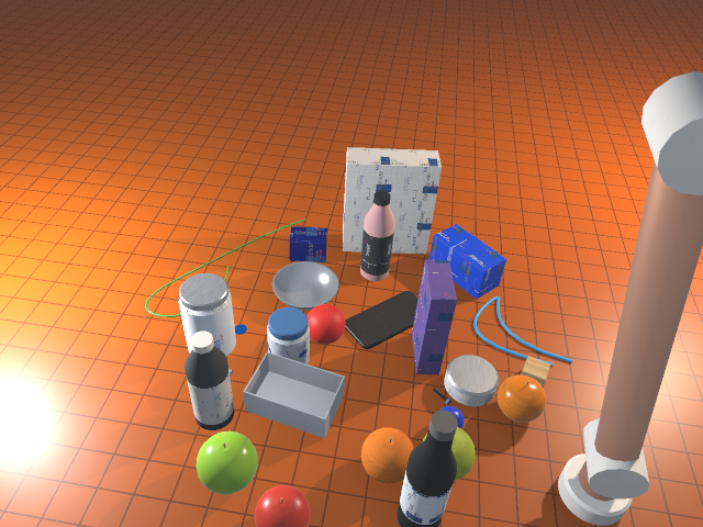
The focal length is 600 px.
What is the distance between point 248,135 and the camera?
157.0 centimetres

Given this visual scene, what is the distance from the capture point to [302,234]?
1.196 metres

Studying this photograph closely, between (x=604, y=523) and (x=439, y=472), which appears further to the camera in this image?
(x=604, y=523)

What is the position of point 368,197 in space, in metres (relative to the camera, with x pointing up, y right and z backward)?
(0.128, 0.032, -1.148)

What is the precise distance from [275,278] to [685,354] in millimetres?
756

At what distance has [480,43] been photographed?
6.965 feet

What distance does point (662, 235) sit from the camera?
539 mm

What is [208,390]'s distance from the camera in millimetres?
843

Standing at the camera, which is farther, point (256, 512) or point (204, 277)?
point (204, 277)

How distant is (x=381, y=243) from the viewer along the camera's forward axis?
1114mm

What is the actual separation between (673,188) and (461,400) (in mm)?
555

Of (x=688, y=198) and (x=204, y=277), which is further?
(x=204, y=277)

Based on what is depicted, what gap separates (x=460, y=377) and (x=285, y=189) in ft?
2.128

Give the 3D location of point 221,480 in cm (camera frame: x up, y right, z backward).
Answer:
(-28.8, -17.3, -79.0)

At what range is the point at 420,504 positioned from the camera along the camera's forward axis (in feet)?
2.452

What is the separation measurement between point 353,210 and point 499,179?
0.482m

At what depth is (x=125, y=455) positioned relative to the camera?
87.2cm
